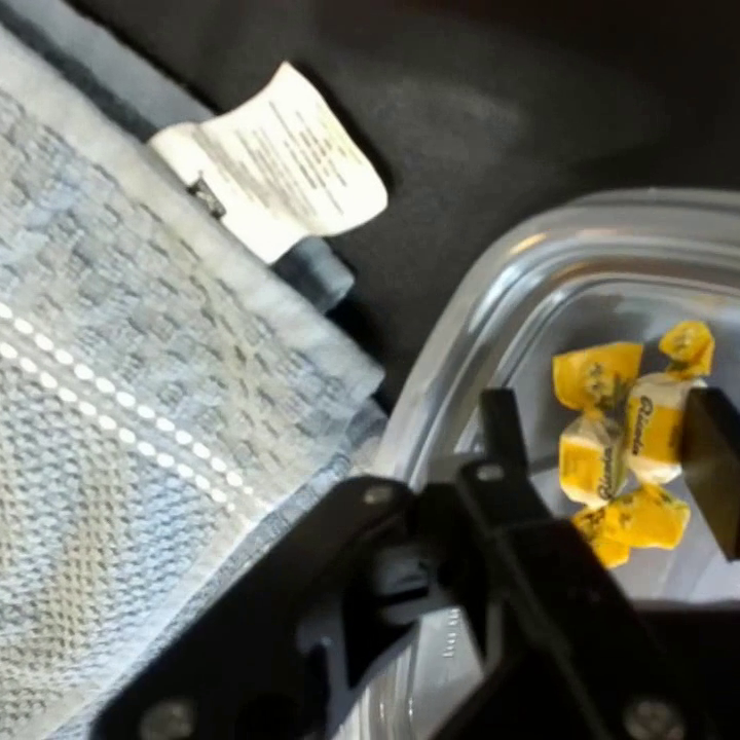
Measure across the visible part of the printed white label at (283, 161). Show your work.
Physical size ≈ 3.1 cm
Endpoints: (221, 208), (339, 121)
Size in pixels = √((339 − 221)² + (208 − 121)²) = 147 px
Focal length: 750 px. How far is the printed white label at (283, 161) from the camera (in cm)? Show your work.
Depth = focal length × physical size / size in pixels = 750 × 3.1 / 147 = 15.8 cm
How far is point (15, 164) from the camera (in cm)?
15.6
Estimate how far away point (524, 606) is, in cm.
8.9
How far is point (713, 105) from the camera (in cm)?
16.2
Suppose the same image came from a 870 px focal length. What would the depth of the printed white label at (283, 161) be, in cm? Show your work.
Depth = focal length × physical size / size in pixels = 870 × 3.1 / 147 = 18.3 cm
